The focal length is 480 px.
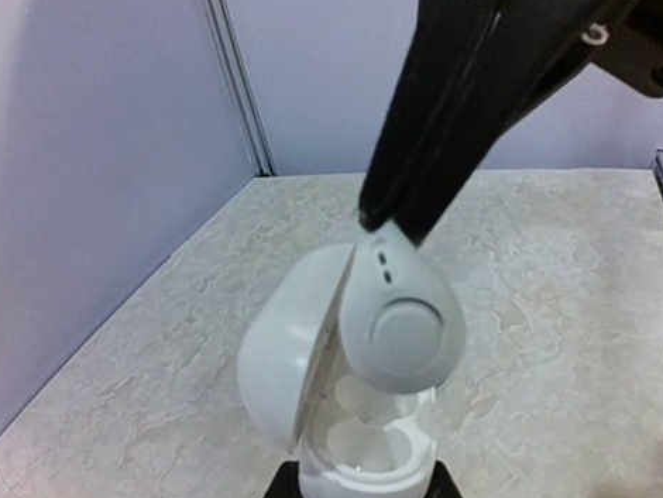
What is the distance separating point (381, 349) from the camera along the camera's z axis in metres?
0.060

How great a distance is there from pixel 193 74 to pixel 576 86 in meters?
0.632

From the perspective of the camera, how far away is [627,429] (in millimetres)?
302

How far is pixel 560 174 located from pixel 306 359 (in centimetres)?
68.0

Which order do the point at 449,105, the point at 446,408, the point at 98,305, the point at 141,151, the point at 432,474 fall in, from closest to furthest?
1. the point at 449,105
2. the point at 432,474
3. the point at 446,408
4. the point at 98,305
5. the point at 141,151

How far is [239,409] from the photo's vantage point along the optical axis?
0.429m

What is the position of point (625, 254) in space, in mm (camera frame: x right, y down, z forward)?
(326, 8, 465)

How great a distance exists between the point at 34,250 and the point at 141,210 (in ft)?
0.636

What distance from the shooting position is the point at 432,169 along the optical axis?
0.204 feet

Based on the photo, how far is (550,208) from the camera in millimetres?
581

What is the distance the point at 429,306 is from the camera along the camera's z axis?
0.059 meters

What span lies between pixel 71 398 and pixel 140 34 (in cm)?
53.5

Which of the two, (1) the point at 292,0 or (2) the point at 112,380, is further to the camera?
(1) the point at 292,0

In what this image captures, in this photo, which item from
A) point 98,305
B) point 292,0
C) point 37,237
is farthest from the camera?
point 292,0

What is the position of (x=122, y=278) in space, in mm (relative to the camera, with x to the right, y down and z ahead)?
(-309, 45, 663)

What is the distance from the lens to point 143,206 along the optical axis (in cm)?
69.6

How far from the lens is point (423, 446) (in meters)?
0.077

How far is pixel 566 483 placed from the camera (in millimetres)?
285

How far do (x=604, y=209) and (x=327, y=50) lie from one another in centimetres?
51.7

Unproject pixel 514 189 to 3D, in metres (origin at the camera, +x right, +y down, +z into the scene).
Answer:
(0.258, -0.084, 0.643)

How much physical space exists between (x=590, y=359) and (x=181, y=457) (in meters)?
0.374

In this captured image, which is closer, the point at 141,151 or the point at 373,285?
the point at 373,285

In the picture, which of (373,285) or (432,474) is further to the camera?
(432,474)
